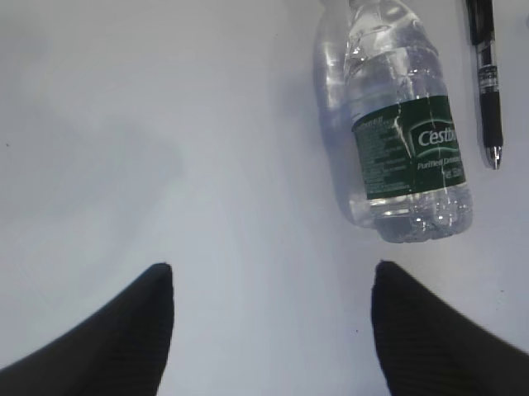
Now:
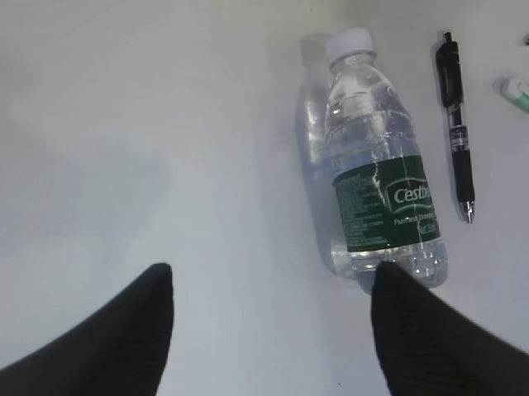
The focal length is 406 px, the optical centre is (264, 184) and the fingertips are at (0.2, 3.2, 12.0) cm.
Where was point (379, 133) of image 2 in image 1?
[403, 72]
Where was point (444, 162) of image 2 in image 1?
[471, 105]
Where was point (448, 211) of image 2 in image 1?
[474, 157]
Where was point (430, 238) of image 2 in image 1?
[454, 183]
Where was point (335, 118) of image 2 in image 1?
[356, 58]
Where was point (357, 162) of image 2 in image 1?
[378, 105]
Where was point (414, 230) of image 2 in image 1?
[438, 175]
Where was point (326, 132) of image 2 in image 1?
[345, 74]
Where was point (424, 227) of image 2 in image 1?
[449, 171]
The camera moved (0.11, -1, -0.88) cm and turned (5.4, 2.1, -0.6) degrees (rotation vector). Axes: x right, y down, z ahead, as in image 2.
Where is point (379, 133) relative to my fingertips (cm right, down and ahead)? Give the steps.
Match in image 1: (403, 72)
Lens distortion: small
Corrected for the turn = (403, 72) rotated by (-5.4, -2.1, 0.6) degrees = (385, 115)
Shift in y = 115 − 133 = -18 px
Pixels from centre = 115 − 184 = -69 px
Depth = (focal length × move down − pixels from centre × move ahead) / shift = (406 × (-1) − (-69) × (-0.88)) / (-18) = (-406 − 60.72) / (-18) = -466.72 / (-18) = 25.9 cm
Right of the camera = (x − centre x) × depth / focal length = (379 − 264) × 25.9 / 406 = 7.3 cm
Down from the camera = (y − centre y) × depth / focal length = (133 − 184) × 25.9 / 406 = -3.3 cm
From the fingertips = (right, down, depth) − fingertips = (7.3, -3.3, 25.9) − (0.2, 3.2, 12.0) = (7.1, -6.5, 13.9) cm
Between the fingers? no
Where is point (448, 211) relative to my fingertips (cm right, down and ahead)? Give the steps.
Match in image 1: (474, 157)
Lens distortion: small
Corrected for the turn = (474, 157) rotated by (-5.4, -2.1, 0.6) degrees = (455, 198)
Shift in y = 198 − 211 = -13 px
Pixels from centre = 198 − 184 = 14 px
Depth = (focal length × move down − pixels from centre × move ahead) / shift = (406 × (-1) − 14 × (-0.88)) / (-13) = (-406 − (-12.32)) / (-13) = -393.68 / (-13) = 30.3 cm
Right of the camera = (x − centre x) × depth / focal length = (448 − 264) × 30.3 / 406 = 13.7 cm
Down from the camera = (y − centre y) × depth / focal length = (211 − 184) × 30.3 / 406 = 2.0 cm
From the fingertips = (right, down, depth) − fingertips = (13.7, 2.0, 30.3) − (0.2, 3.2, 12.0) = (13.5, -1.2, 18.3) cm
Between the fingers? no
